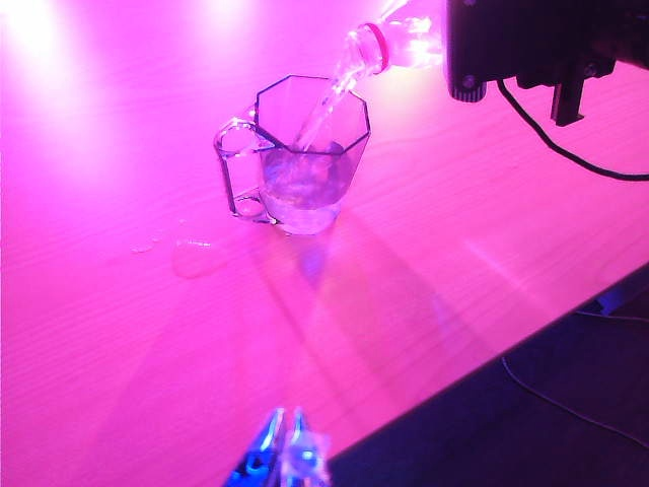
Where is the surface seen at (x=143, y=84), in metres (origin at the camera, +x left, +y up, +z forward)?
(0.186, 0.157, 0.453)

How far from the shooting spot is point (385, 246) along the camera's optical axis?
1.268ft

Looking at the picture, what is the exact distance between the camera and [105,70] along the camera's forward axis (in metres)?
0.457

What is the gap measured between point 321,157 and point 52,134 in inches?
10.35

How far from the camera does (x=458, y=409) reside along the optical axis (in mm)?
1127

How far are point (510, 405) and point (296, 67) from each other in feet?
3.285

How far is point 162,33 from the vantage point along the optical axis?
502 millimetres

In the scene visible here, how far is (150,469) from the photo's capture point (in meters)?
0.271

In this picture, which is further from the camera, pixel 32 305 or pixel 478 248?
pixel 478 248

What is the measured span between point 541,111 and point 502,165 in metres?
0.114

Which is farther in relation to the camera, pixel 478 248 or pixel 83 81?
pixel 83 81

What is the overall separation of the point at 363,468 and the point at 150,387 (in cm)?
85.5

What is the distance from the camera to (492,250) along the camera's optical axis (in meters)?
0.401

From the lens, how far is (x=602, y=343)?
1.289 metres

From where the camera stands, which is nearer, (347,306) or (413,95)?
(347,306)

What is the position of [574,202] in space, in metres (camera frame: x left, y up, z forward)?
(-0.234, 0.041, 0.449)

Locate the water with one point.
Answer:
(322, 107)

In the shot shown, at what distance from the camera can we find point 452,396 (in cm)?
114.3
